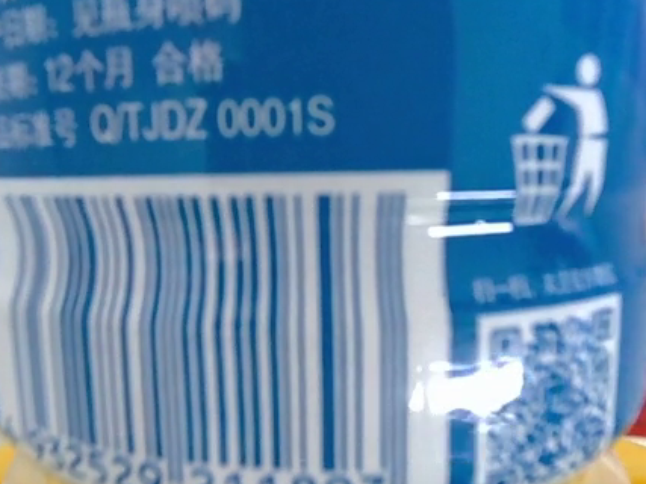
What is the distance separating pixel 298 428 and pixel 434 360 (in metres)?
0.013

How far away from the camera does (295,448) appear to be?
0.164ft

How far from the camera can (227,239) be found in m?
0.051

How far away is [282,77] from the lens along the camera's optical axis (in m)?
0.049

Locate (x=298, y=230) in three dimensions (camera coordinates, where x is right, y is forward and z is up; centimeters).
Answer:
(-0.2, 5.0, 0.1)

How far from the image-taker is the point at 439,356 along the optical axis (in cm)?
5.3

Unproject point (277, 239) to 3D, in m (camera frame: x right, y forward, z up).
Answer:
(-0.004, 0.050, 0.000)

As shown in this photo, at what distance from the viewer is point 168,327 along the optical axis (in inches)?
2.05

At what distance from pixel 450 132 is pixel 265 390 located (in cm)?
2.7

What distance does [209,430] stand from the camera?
1.99 inches

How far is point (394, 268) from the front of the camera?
0.169 ft

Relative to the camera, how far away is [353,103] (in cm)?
4.9

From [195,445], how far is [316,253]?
1.9cm

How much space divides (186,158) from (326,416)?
25mm

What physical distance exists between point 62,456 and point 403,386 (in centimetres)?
3.2

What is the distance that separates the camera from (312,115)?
49 millimetres

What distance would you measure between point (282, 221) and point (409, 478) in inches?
0.97

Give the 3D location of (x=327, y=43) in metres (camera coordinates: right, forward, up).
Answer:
(0.000, 0.048, 0.016)
